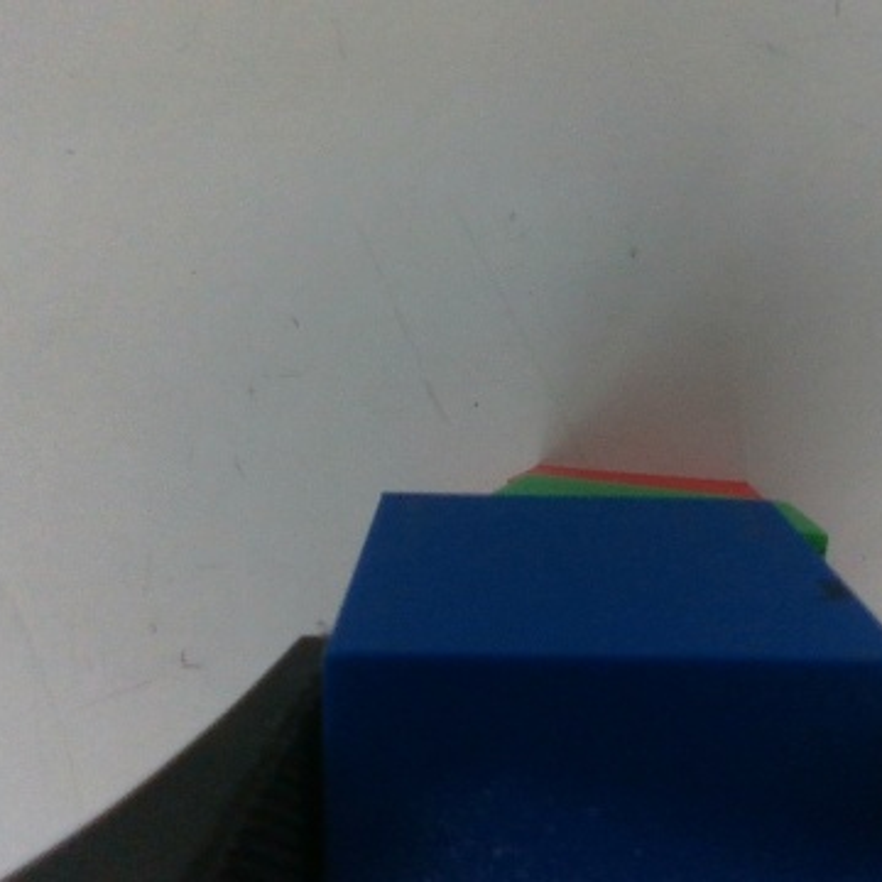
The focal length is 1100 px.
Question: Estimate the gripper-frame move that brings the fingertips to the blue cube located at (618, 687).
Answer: Shift 0.003 metres to the right, 0.009 metres up and 0.003 metres back.

